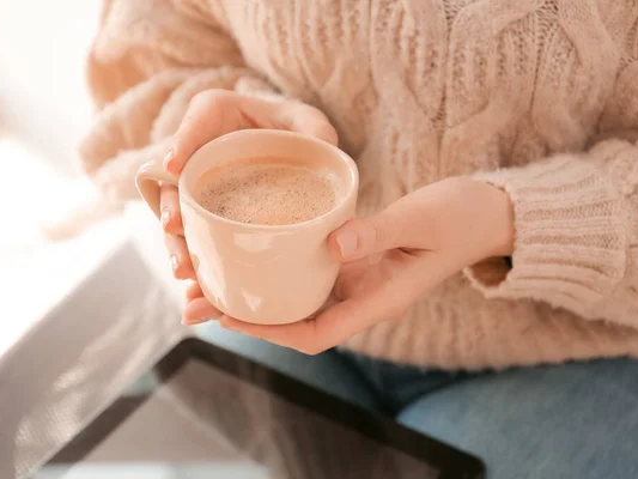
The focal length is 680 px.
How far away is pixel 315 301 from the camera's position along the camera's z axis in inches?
19.1

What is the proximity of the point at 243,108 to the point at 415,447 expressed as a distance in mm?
357

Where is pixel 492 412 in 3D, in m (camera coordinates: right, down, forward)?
(0.18, 0.18, 0.70)

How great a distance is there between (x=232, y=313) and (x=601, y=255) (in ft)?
1.07

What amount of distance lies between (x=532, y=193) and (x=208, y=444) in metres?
0.38

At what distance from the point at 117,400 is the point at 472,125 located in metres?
0.45

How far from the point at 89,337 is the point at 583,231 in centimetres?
57

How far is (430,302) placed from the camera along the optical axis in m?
0.72

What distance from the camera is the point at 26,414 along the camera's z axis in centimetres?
70

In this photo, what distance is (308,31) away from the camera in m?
0.62

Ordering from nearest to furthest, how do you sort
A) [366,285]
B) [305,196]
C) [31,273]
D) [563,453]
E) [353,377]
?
[305,196]
[366,285]
[563,453]
[353,377]
[31,273]

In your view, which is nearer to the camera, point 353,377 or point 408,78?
point 408,78

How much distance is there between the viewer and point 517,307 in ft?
2.32

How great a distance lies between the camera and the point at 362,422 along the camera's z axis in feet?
2.24

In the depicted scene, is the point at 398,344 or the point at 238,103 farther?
the point at 398,344

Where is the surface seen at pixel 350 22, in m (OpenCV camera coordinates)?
(0.03, -0.19, 0.61)

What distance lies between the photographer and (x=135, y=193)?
28.6 inches

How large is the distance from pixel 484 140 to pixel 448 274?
0.47ft

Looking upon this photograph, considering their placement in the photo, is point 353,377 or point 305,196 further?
point 353,377

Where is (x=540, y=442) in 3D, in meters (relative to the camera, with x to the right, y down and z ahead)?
(0.22, 0.20, 0.67)

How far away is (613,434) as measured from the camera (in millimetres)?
667

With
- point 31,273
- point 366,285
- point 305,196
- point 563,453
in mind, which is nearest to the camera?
point 305,196

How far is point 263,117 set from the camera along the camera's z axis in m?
0.59
